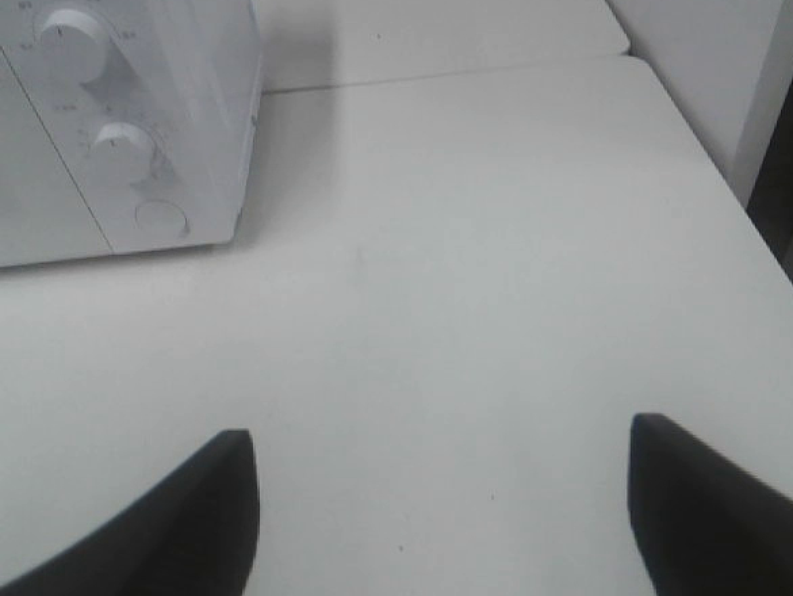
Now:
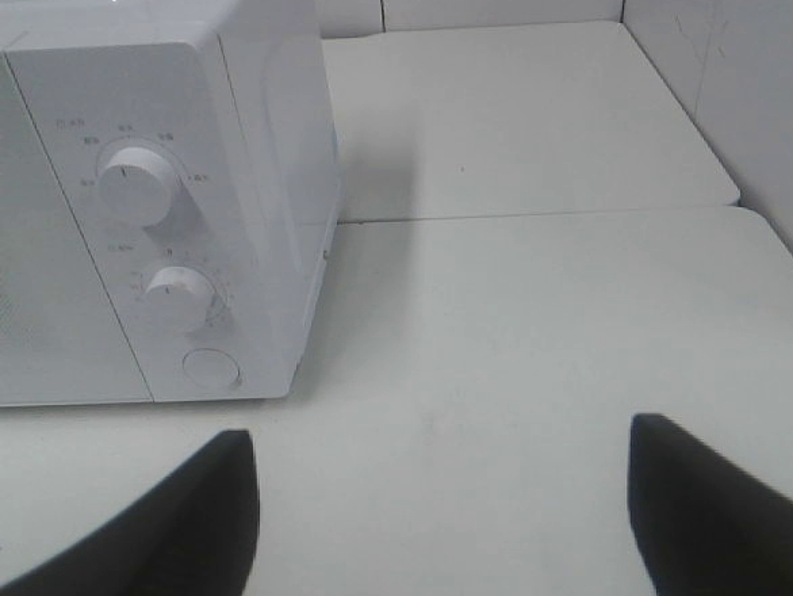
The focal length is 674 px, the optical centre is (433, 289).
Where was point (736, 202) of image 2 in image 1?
[627, 51]
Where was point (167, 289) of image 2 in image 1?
[112, 141]
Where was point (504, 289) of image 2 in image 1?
[419, 141]
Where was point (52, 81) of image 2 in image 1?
out of view
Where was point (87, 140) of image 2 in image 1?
[22, 6]
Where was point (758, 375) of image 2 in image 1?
[632, 194]
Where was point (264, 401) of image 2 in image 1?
[213, 247]
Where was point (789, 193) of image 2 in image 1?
[668, 37]
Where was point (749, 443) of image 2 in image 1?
[619, 245]
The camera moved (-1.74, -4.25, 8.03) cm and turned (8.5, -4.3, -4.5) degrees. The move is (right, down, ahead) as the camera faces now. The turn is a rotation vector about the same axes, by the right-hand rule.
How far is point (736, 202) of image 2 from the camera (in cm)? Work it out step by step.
Match in image 1: (627, 51)
Lens distortion: small
Without the rotation = (627, 51) rotated by (-8.5, 4.3, 4.5) degrees = (689, 171)
Disparity in x = 689 - 736 = -47 px
Pixels from centre = 689 - 433 = 256 px
Depth = (focal length · move right - pixels from centre · move ahead) / disparity = (674 · (-1.74) - 256 · 8.03) / (-47) = (-1172.76 - 2055.68) / (-47) = -3228.44 / (-47) = 68.7 cm
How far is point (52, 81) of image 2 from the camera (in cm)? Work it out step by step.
Match in image 1: out of view, so can't triangulate
Depth ≈ 33.0 cm
